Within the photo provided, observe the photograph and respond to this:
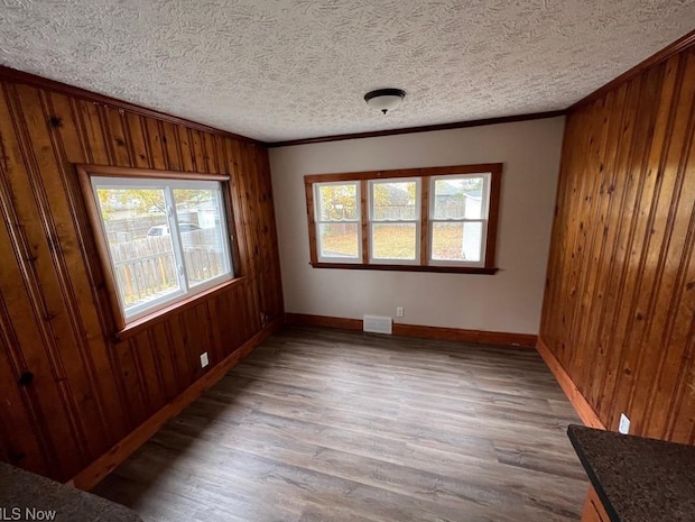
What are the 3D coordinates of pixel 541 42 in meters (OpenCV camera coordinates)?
(0.89, -1.00, 1.32)

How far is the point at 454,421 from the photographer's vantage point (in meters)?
2.18

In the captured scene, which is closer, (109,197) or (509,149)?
(109,197)

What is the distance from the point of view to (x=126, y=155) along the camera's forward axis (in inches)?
75.9

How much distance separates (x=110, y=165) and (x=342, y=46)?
1.64 meters

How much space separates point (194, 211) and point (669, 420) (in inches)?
136

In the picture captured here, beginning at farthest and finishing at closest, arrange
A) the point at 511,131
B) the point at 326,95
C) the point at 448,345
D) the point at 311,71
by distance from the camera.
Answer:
the point at 448,345 → the point at 511,131 → the point at 326,95 → the point at 311,71

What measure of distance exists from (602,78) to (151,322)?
3.46 m

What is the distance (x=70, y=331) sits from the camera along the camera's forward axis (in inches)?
64.7

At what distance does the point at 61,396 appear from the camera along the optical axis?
161 cm

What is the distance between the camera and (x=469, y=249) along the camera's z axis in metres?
3.11

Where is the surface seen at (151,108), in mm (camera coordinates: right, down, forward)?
(-1389, -1081, 2005)

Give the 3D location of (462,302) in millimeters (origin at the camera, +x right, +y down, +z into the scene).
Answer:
(1302, 471, 3251)

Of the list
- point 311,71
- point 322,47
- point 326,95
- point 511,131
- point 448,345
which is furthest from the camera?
point 448,345

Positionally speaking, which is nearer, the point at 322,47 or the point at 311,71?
the point at 322,47

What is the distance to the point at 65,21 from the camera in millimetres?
1006

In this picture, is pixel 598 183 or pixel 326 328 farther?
pixel 326 328

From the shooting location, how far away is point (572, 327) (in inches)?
94.5

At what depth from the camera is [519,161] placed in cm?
279

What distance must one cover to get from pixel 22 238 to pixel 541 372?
3900mm

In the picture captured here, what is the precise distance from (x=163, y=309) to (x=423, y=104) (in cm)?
259

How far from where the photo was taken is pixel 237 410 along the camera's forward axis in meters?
2.37

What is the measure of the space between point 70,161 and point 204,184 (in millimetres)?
1074
